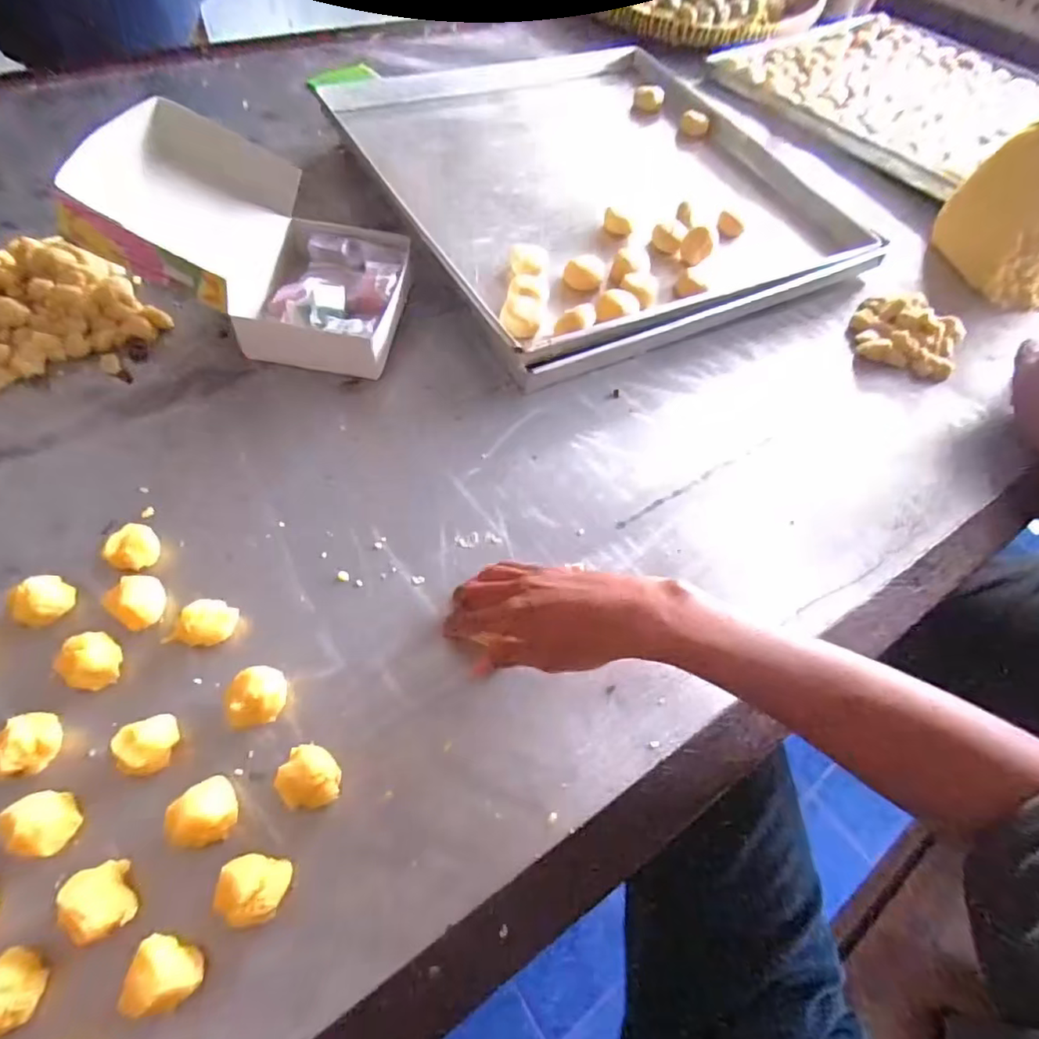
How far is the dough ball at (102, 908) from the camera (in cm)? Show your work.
Edges: (56, 920), (136, 892)
Real size: about 4.3 cm
Size in the image = sqrt((136 - 56)^2 + (920 - 892)^2) = 85 px
Focal length: about 560 px
Distance = focal length * real size / size in the image = 560 * 4.3 / 85 = 28.3 cm
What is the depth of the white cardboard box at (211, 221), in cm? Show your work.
Edges: (74, 149), (390, 353)
Real size: about 33.6 cm
Size in the image = sqrt((390 - 74)^2 + (353 - 149)^2) = 376 px
Distance = focal length * real size / size in the image = 560 * 33.6 / 376 = 50.0 cm
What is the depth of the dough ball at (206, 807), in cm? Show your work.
Edges: (165, 811), (239, 811)
Real size: about 4.1 cm
Size in the image = 239 - 165 = 74 px
Distance = focal length * real size / size in the image = 560 * 4.1 / 74 = 31.0 cm
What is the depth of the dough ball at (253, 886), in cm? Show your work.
Edges: (215, 887), (291, 886)
Real size: about 4.0 cm
Size in the image = sqrt((291 - 215)^2 + (887 - 886)^2) = 76 px
Distance = focal length * real size / size in the image = 560 * 4.0 / 76 = 29.5 cm
